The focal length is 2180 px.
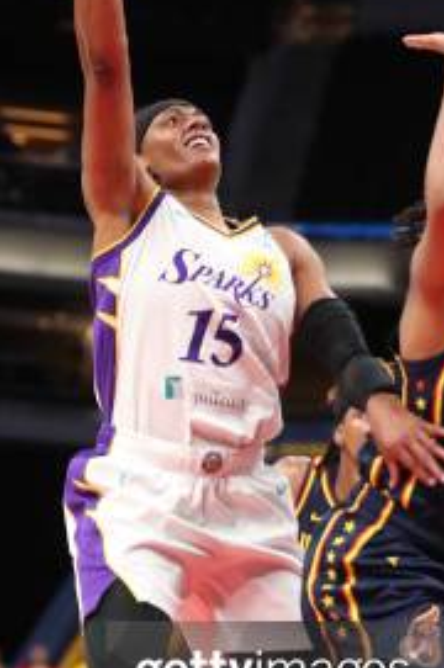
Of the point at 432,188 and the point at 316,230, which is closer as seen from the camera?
the point at 432,188

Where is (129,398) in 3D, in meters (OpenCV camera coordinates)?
(-0.22, 0.16, 5.29)

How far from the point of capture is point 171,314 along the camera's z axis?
17.2 ft

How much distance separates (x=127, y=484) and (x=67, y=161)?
26659mm

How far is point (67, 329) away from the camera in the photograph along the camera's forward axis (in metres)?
31.3

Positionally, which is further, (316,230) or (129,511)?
(316,230)

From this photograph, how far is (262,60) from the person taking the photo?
110 ft

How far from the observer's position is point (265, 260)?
539cm

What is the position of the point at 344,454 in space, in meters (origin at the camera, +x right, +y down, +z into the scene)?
(0.33, 0.33, 5.96)

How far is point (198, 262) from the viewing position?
208 inches

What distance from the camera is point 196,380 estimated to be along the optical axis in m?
5.23

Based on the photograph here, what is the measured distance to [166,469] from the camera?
524cm

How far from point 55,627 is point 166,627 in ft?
75.2

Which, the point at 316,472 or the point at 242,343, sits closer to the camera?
the point at 242,343

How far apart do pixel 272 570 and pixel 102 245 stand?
896mm

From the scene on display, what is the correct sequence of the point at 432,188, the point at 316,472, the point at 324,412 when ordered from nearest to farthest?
the point at 432,188 → the point at 316,472 → the point at 324,412

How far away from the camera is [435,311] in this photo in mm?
4680

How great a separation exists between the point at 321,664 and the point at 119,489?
648mm

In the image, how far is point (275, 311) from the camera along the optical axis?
5.36m

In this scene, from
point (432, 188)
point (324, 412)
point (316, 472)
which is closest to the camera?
point (432, 188)

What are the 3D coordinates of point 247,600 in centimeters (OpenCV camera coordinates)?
(6, 65, 529)

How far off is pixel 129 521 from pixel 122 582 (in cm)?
15

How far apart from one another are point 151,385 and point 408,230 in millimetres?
730
